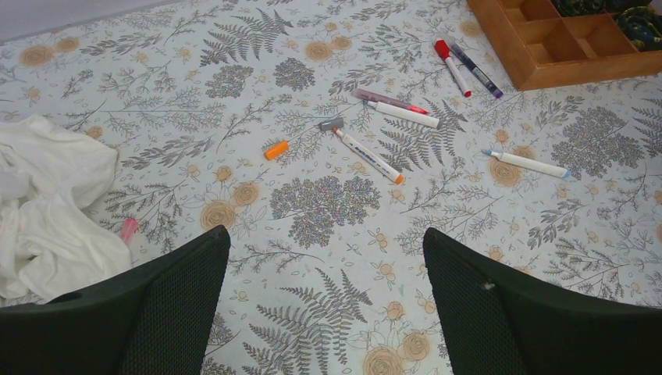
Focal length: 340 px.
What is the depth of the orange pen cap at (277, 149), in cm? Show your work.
Real size ≈ 3.2 cm
Edge pixels: (265, 157), (287, 143)
Size in the image = √((287 - 265)² + (157 - 143)²) = 26 px
Depth = focal length × real size / size in the image = 340 × 3.2 / 26 = 41.8 cm
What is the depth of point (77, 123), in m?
0.417
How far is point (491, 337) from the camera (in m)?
0.088
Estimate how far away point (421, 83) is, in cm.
49.1
